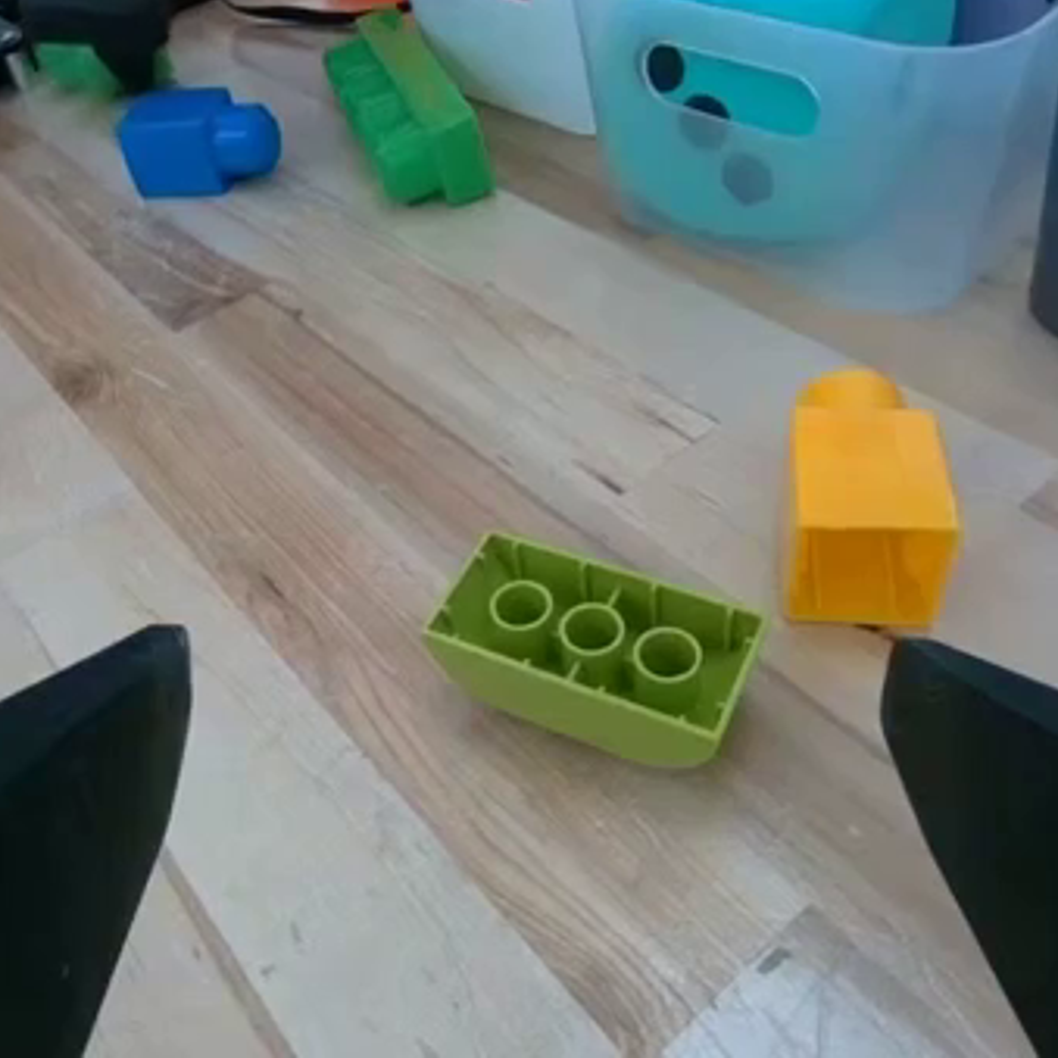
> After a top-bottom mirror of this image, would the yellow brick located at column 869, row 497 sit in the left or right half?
right
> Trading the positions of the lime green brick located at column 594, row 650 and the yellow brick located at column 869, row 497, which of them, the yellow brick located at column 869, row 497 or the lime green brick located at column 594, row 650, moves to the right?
the lime green brick
